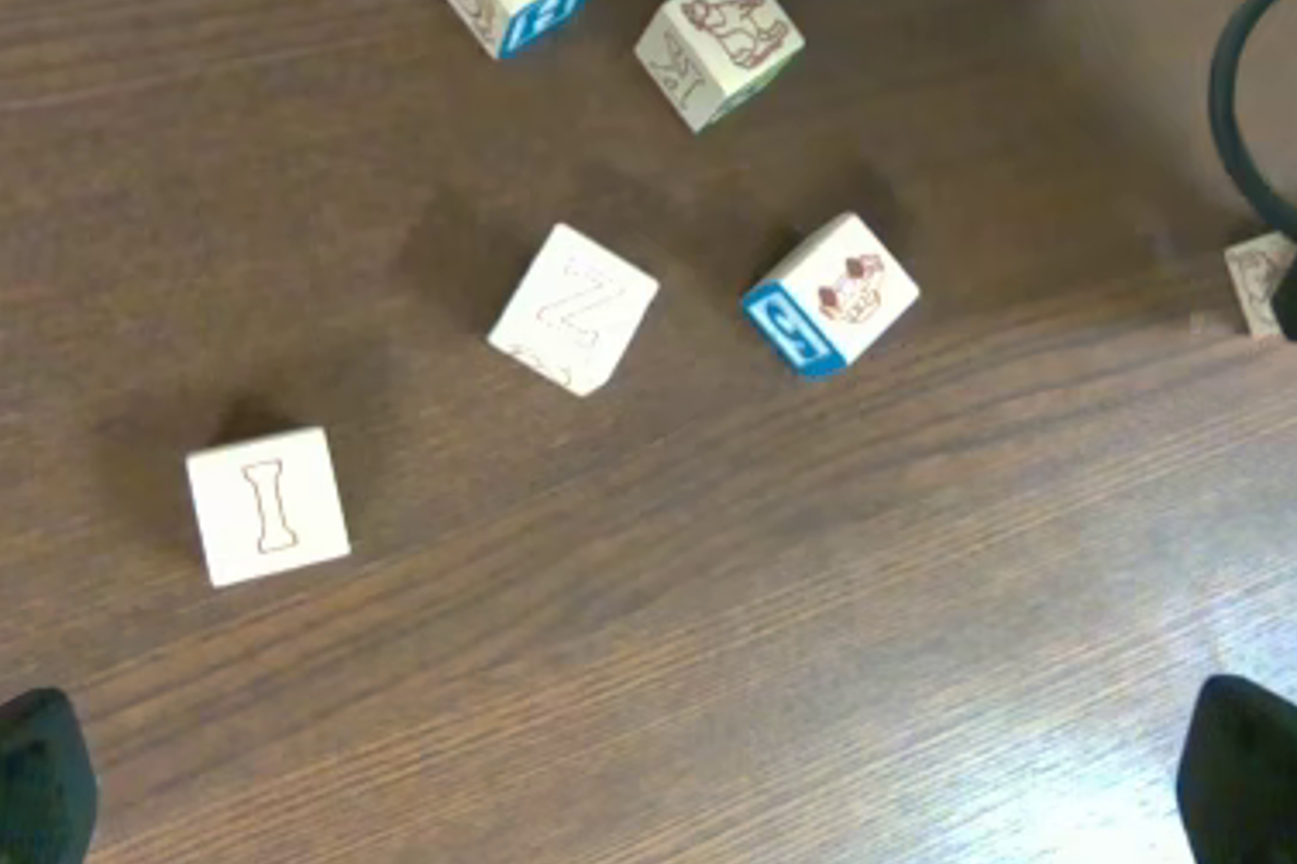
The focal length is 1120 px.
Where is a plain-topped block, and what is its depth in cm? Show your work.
Position in the image: (263, 483)
Endpoints: (201, 520), (336, 491)
Size in pixels = √((336 − 201)² + (520 − 491)²) = 138 px
Physical size ≈ 2.9 cm
Depth = focal length × physical size ÷ size in pixels = 1120 × 2.9 ÷ 138 = 23.5 cm
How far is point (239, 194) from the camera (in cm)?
29.0
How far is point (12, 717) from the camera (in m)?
0.086
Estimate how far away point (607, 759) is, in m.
0.289
